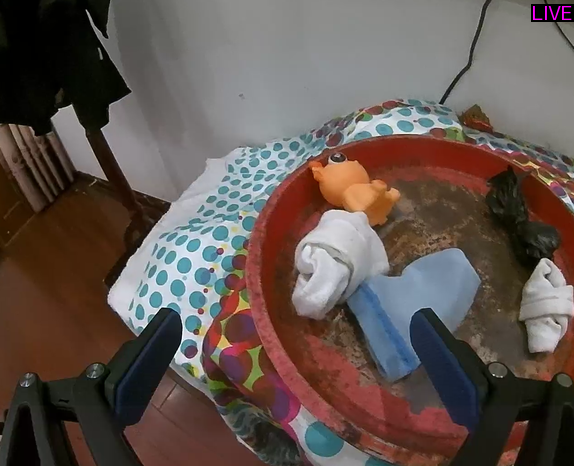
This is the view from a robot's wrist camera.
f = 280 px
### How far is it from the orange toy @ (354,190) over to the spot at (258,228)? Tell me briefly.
Looks like 8.5 cm.

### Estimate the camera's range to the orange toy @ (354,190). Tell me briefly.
Maybe 22.7 cm.

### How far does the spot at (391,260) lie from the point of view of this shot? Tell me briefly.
About 22.0 cm.

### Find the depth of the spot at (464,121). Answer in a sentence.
I'd say 37.2 cm.

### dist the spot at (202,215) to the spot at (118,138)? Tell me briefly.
Roughly 90.7 cm.

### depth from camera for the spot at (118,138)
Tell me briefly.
Approximately 107.0 cm.

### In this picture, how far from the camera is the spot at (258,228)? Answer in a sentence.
I'd estimate 21.1 cm.

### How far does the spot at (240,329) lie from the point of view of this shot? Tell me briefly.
Around 19.6 cm.

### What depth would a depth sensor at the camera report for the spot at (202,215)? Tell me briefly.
Estimated at 53.3 cm.

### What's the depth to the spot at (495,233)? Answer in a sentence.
I'd estimate 21.9 cm.

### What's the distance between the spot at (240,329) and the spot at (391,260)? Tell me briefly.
13.2 cm

